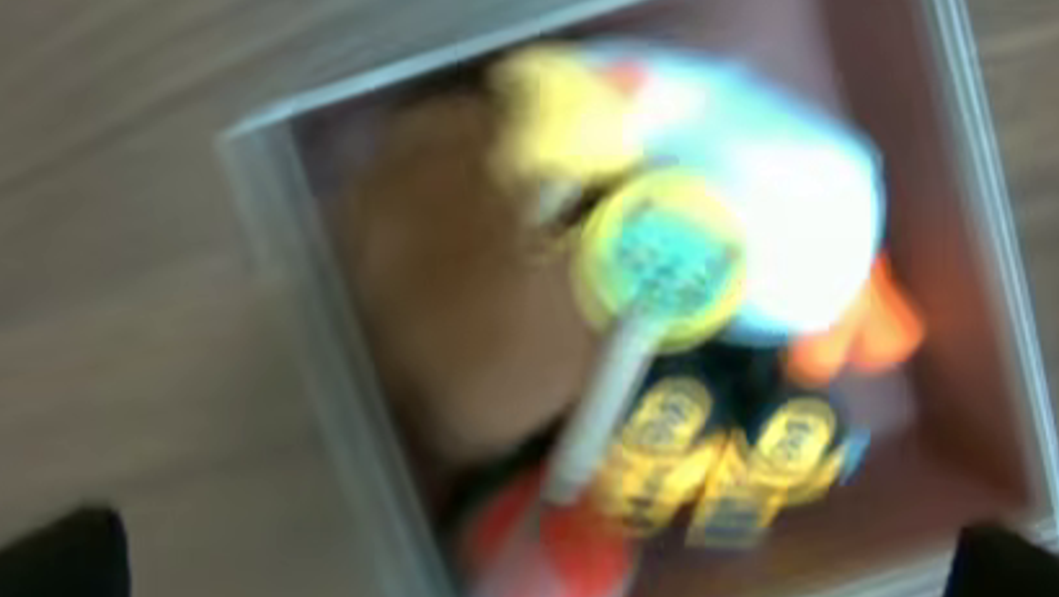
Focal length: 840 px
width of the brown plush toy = 52 mm.
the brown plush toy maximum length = 105 mm.
